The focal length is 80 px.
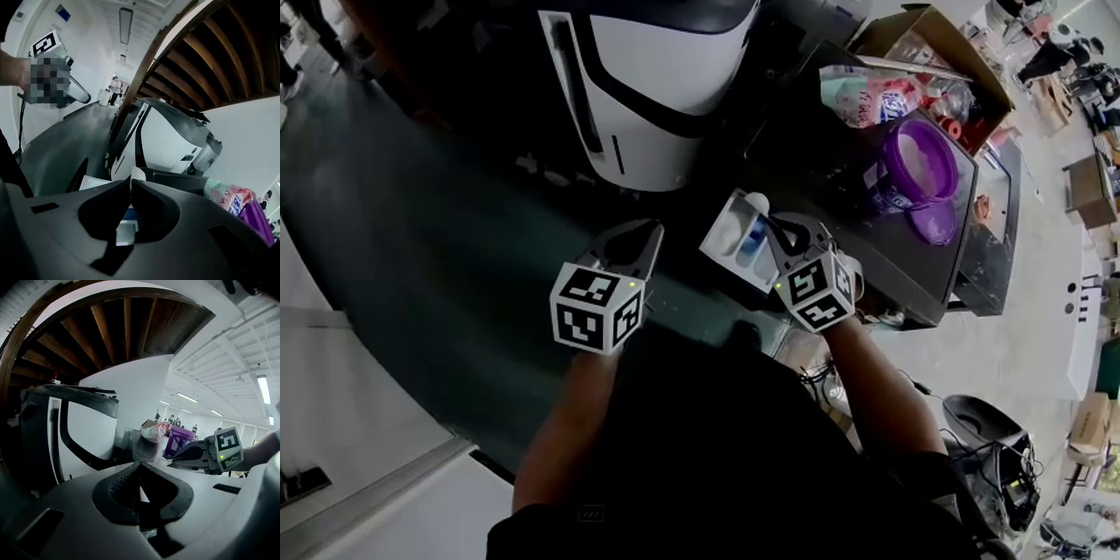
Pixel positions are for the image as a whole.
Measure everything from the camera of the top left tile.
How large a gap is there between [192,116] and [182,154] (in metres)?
0.266

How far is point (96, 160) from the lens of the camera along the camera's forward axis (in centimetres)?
112.4

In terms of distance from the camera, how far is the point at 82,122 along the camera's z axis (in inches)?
67.20

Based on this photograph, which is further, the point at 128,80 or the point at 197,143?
the point at 128,80

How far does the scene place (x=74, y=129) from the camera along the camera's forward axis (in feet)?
4.533

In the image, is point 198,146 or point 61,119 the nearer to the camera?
point 198,146

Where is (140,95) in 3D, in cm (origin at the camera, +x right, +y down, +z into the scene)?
(3.0, -90.1, 155.0)

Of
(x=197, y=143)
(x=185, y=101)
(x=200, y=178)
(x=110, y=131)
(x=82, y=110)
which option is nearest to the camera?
(x=200, y=178)

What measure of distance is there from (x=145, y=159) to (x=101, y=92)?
4.131 metres

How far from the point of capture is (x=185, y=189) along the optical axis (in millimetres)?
265

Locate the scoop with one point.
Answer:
(138,174)

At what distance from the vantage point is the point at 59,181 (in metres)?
0.601

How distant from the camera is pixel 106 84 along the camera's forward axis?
3442 millimetres

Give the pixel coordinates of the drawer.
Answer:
(122, 233)

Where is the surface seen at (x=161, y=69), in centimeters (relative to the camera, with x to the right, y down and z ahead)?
(32.0, -95.9, 92.3)

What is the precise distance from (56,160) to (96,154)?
0.594 m

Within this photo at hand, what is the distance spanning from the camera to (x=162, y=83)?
3.967 feet

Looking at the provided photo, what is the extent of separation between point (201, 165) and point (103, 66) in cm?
383.8

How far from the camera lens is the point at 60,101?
0.137 m
